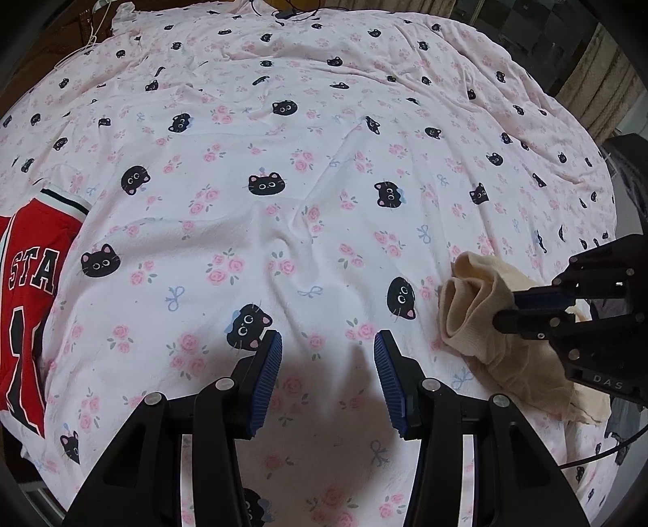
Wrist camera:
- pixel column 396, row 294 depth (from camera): 0.171 meters.
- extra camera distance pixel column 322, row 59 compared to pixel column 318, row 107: 0.095 meters.
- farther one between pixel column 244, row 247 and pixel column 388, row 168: Pixel column 388, row 168.
